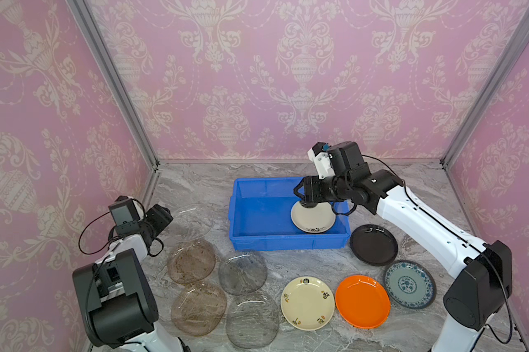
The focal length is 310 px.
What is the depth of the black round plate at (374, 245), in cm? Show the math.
Real size ≈ 14.7 cm
Opposite edges: (357, 228), (391, 262)
Size in the image = √((391 - 357)² + (262 - 228)²) = 48 px
Distance = focal length · real size / size in the image = 310 · 14.7 / 48 = 94.9 cm
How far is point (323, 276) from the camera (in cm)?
92.7
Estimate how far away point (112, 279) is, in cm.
51.6
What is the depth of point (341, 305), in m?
0.860
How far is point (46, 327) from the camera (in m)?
0.722
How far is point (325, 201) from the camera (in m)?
0.749
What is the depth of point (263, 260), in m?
0.956
